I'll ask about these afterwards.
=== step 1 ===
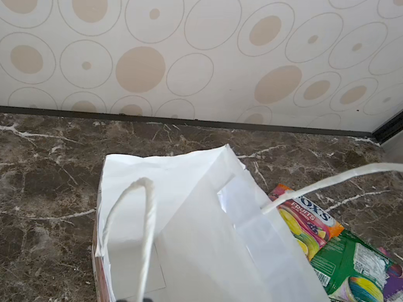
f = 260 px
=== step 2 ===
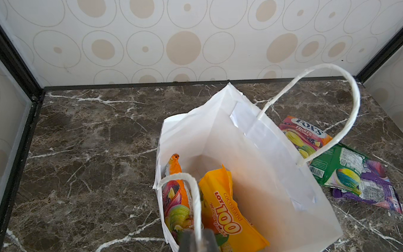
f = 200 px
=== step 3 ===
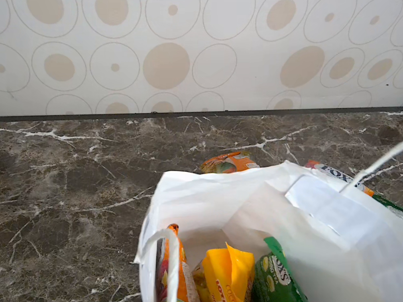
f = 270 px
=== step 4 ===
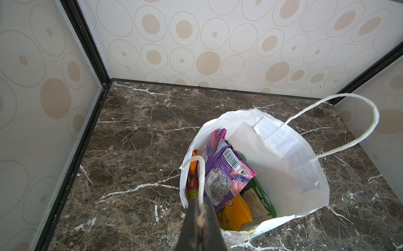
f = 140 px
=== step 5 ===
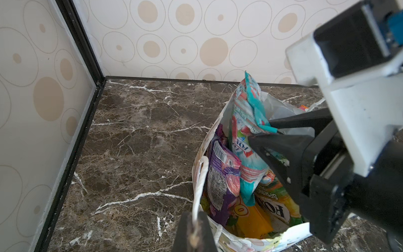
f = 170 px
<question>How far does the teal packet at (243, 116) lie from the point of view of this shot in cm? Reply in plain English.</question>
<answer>The depth is 21.5 cm.</answer>
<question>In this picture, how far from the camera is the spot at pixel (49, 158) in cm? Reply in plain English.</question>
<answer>Roughly 41.1 cm.</answer>
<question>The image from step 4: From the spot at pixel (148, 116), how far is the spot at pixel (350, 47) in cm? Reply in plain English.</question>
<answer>Somewhere around 86.6 cm.</answer>
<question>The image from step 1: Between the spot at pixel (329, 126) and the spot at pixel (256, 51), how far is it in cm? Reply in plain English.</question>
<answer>~40.1 cm</answer>
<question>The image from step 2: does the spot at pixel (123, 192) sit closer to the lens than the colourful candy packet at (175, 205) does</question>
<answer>nope</answer>
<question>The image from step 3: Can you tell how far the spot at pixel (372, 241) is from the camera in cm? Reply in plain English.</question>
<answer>Close to 25.7 cm.</answer>
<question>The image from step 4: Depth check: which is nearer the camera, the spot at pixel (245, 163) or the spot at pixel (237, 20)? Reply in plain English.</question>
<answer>The spot at pixel (245, 163) is in front.</answer>
